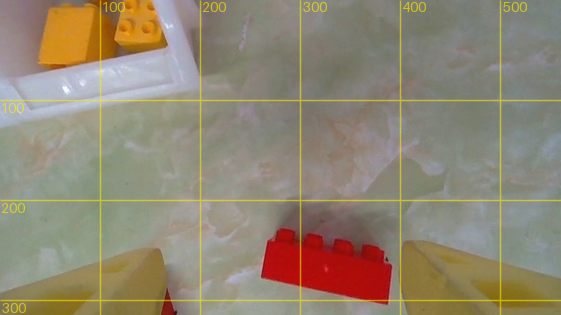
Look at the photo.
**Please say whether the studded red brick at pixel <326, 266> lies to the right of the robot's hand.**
Yes

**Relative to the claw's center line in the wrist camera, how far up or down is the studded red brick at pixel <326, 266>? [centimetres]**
Down by 7.1 cm

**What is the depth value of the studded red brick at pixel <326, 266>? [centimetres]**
18.2 cm

